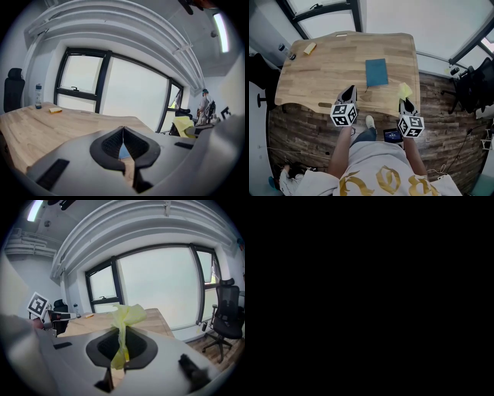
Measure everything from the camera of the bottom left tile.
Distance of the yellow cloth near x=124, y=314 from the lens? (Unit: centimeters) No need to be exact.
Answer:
11 cm
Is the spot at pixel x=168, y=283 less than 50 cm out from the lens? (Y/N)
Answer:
N
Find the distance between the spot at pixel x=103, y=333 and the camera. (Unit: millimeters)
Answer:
75 mm
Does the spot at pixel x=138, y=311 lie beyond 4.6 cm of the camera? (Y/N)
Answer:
Y
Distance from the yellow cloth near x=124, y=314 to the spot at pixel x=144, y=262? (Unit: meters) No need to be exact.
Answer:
1.15 m
